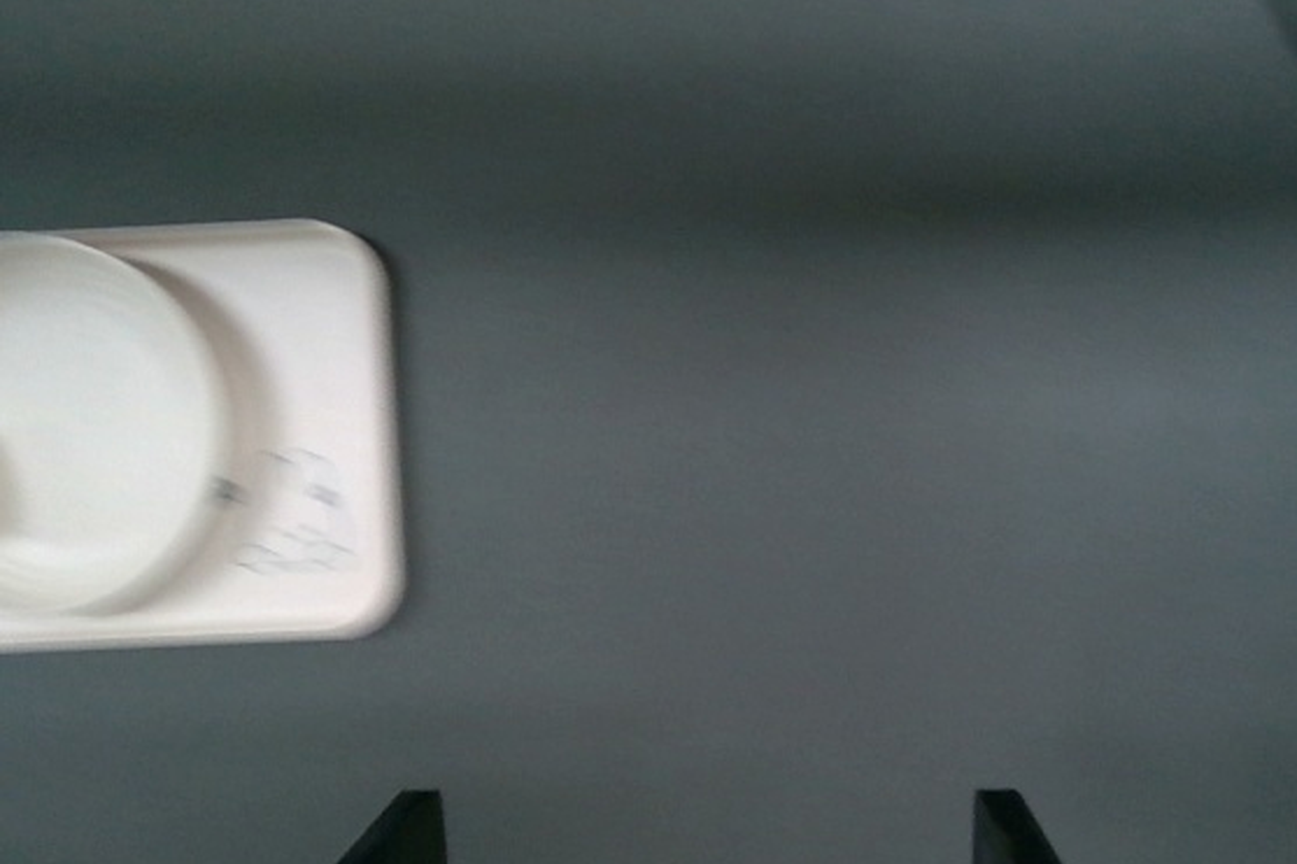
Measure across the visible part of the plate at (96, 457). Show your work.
True size ≈ 19.1 cm
Edge pixels: (115, 257), (115, 606)
Apparent size = 606 - 257 = 349 px
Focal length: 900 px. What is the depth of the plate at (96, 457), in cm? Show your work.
Distance from the camera = focal length * true size / apparent size = 900 * 19.1 / 349 = 49.3 cm
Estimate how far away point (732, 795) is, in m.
0.497
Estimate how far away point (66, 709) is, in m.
0.497
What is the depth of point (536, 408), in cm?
49.2
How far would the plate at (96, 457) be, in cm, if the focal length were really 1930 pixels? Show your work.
Distance from the camera = focal length * true size / apparent size = 1930 * 19.1 / 349 = 105.6 cm
